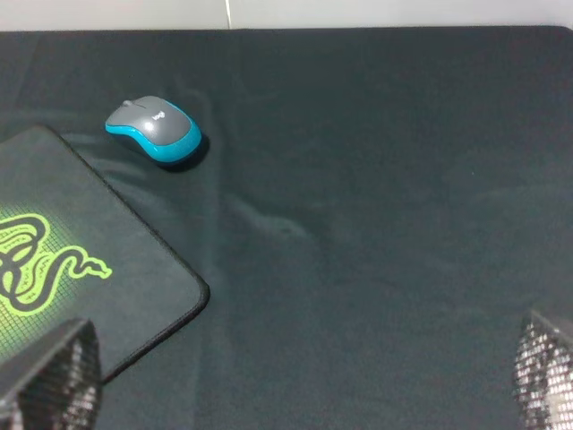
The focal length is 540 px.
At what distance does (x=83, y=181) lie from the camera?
1.572 feet

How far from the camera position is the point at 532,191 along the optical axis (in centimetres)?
45.6

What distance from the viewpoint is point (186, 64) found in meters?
0.590

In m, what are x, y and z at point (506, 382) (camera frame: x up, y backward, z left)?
(-0.106, -0.352, -0.144)

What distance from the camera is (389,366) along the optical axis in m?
0.361

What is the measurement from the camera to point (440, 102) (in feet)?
1.755

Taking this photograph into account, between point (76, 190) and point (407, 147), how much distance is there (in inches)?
11.72

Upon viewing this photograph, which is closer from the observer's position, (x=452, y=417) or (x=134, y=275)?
(x=452, y=417)

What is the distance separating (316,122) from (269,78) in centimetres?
8.6

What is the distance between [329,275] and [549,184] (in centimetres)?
20.8

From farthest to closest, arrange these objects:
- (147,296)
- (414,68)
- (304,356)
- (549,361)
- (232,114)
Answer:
(414,68), (232,114), (147,296), (304,356), (549,361)

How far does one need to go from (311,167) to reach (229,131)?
0.093 meters

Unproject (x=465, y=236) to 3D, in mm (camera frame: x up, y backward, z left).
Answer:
(-14, -429, -143)

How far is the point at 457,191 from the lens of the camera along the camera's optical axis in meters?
0.459

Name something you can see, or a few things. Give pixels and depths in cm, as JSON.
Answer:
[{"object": "mouse", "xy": [154, 131], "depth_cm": 46.4}]

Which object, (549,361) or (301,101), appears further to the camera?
(301,101)

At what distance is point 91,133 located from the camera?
52.3 cm

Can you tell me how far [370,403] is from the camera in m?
0.346
